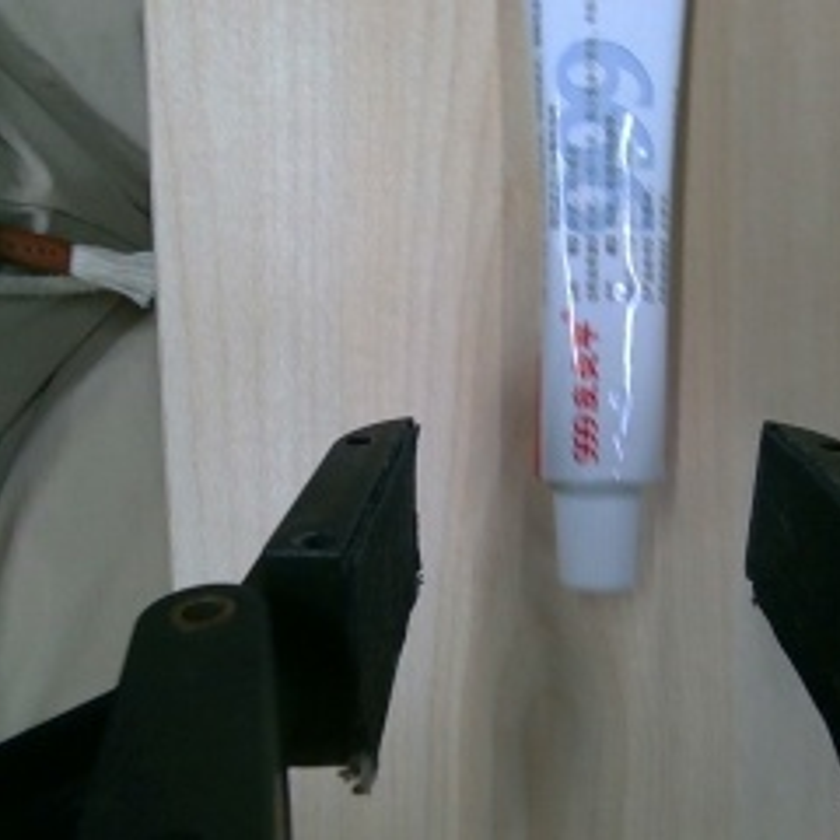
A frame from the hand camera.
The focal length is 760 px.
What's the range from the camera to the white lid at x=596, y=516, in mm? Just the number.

126

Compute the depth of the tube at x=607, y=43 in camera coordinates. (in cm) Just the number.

12

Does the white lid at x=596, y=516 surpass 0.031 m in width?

no

